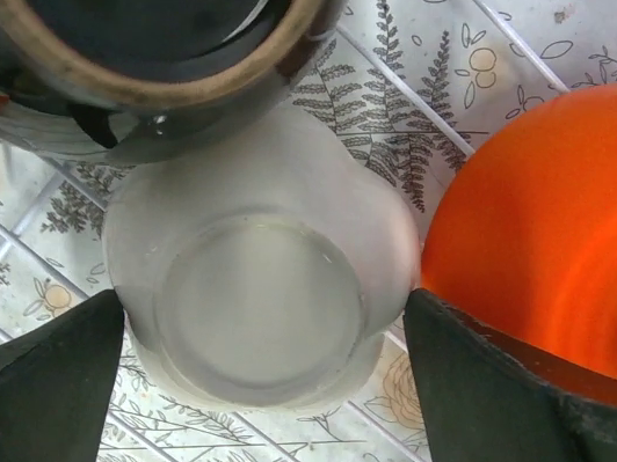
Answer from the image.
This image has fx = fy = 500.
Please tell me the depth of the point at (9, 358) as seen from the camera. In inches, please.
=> 3.5 in
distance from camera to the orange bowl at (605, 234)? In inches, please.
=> 4.7 in
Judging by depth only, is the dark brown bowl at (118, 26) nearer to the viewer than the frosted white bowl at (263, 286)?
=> yep
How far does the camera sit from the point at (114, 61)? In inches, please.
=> 2.8 in
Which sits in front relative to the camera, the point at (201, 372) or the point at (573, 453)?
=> the point at (573, 453)
